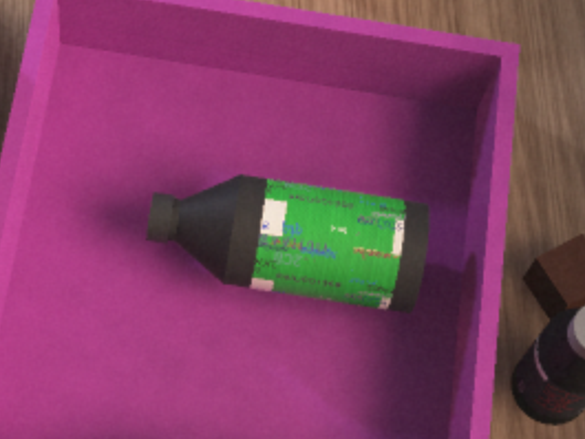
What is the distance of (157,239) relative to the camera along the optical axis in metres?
0.94

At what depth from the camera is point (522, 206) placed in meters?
1.02

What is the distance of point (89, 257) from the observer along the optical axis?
3.191ft

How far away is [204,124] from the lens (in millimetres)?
1017

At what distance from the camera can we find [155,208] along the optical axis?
93.7 cm
